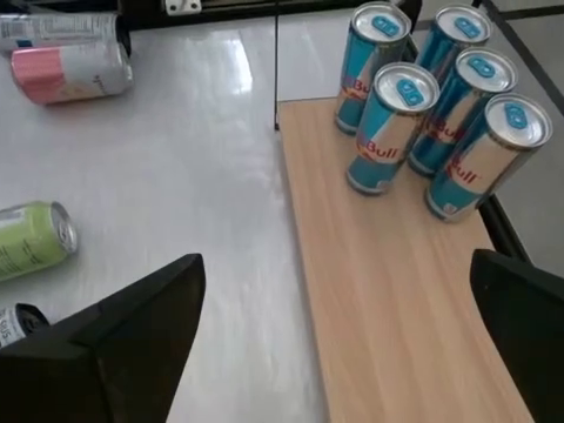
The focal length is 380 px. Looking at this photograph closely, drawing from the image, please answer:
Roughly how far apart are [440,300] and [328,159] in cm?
18.8

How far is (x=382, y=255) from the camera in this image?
374 millimetres

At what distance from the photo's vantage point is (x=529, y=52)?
184.0cm

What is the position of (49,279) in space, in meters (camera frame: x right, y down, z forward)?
(-0.240, 0.070, 0.404)

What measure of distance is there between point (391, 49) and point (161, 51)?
1.208 ft

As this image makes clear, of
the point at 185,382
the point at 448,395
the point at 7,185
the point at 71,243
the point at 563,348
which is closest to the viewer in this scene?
the point at 563,348

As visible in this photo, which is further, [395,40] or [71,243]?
[71,243]

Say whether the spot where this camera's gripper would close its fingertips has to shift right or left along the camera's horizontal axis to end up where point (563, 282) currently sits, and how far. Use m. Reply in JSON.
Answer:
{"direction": "right", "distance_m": 0.049}

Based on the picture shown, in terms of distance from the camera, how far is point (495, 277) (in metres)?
0.095

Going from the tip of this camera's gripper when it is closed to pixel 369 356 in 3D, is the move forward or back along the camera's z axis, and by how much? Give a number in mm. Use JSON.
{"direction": "forward", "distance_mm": 222}

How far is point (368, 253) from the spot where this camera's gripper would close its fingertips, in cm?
27.6

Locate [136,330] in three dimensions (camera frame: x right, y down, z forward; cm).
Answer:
(-2.6, 2.2, 7.0)

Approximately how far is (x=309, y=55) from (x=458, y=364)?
0.454m

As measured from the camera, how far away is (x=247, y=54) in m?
0.563

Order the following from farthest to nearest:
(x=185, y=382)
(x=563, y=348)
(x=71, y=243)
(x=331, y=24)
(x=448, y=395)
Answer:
(x=331, y=24) → (x=71, y=243) → (x=185, y=382) → (x=448, y=395) → (x=563, y=348)

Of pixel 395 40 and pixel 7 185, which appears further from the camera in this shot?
pixel 7 185

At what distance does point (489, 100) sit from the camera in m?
0.299

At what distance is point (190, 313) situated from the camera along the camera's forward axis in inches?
3.71

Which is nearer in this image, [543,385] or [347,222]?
[543,385]

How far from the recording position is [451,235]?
0.386 meters

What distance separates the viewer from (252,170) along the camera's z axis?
1.546ft

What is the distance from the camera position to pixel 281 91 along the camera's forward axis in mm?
533

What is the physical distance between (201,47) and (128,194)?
25.7 cm

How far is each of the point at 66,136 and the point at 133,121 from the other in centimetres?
8.2

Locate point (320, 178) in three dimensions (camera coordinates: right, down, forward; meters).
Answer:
(0.042, -0.036, 0.415)

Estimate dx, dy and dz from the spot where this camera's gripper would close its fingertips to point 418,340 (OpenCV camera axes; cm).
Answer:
(10.8, 9.8, 23.0)

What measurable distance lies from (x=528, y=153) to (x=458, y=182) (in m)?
0.070
